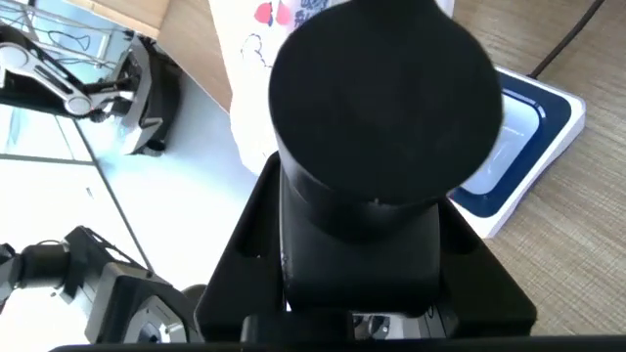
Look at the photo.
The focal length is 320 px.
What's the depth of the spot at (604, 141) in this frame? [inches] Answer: approx. 8.8 in
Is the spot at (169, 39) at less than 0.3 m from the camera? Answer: nope
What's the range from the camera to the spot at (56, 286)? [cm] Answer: approx. 58.5 cm
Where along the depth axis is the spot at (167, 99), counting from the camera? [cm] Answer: approx. 179.4 cm
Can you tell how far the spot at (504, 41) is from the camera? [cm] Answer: approx. 26.8 cm
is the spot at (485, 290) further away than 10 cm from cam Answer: nope
